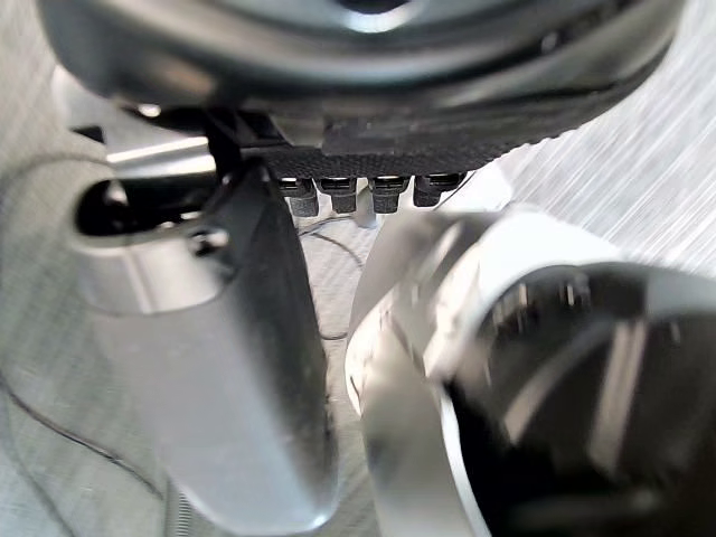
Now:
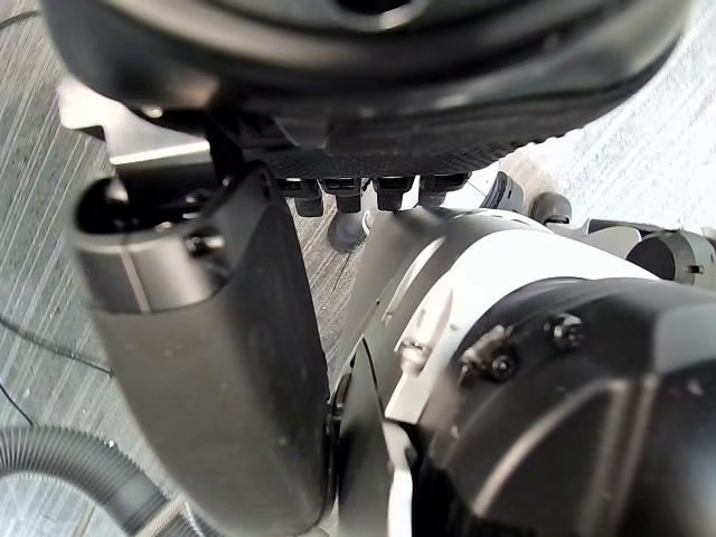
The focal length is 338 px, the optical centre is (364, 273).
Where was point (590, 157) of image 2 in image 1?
hidden
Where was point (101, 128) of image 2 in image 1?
on the gripper
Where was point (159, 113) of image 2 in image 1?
moved
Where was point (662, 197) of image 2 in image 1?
hidden
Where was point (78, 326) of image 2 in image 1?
[87, 414]
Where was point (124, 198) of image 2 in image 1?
on the gripper
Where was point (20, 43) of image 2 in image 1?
[50, 182]
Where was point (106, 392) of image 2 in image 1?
[109, 474]
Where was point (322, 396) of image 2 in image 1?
on the gripper
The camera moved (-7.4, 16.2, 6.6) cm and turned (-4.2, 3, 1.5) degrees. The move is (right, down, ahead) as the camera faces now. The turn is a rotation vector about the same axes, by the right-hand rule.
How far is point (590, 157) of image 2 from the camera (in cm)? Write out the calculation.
Match in image 1: hidden, so can't triangulate
Depth by eye ≈ 55.6 cm
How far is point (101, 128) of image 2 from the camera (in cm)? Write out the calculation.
Match in image 1: it moves with the camera, so can't triangulate
Depth by eye ≈ 4.7 cm
